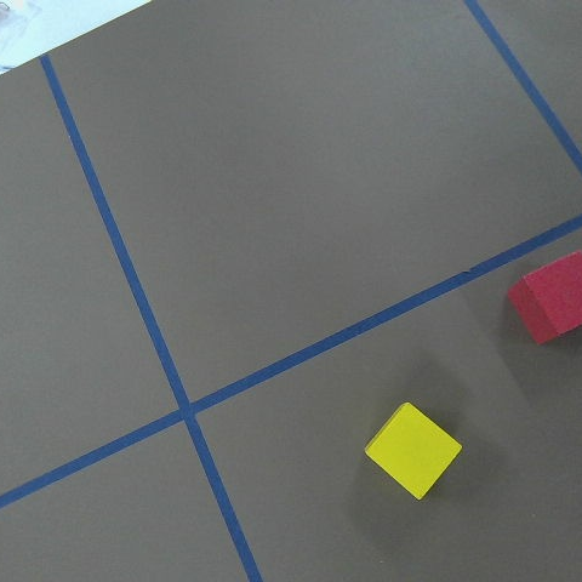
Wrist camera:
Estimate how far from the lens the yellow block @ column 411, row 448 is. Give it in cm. I'd say 40.7 cm.
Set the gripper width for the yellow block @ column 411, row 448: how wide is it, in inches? I'd estimate 2.0 in.
